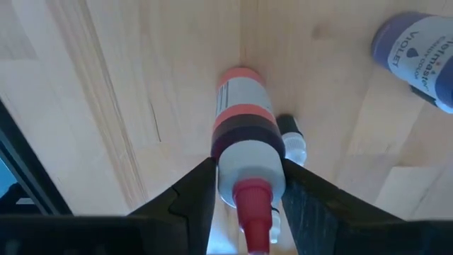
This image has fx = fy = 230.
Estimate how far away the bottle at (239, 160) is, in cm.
9.3
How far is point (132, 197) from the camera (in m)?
0.24
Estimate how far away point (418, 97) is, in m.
0.17
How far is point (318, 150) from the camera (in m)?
0.20
